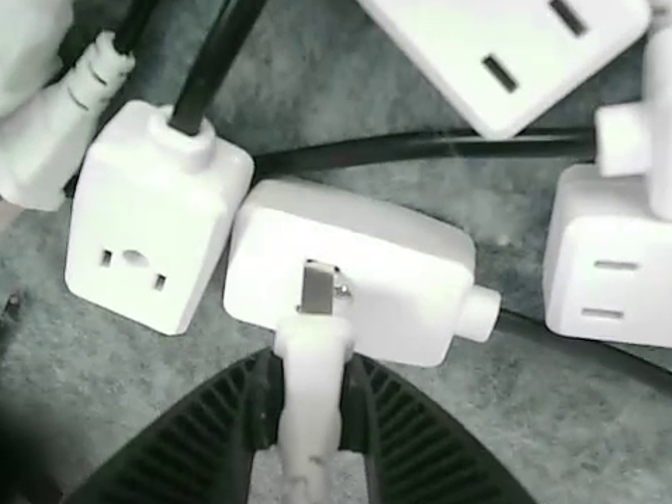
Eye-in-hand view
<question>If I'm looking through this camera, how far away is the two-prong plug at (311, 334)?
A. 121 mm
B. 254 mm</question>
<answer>A</answer>
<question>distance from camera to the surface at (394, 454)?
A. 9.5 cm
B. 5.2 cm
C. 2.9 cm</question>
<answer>A</answer>
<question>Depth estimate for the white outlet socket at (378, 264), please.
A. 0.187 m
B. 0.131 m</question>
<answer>B</answer>
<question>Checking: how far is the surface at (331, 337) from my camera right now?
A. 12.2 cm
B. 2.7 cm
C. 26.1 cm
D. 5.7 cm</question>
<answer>A</answer>
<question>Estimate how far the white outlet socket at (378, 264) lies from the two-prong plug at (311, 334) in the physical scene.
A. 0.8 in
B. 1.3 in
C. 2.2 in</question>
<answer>A</answer>
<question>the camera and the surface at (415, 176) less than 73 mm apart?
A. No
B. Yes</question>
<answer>A</answer>
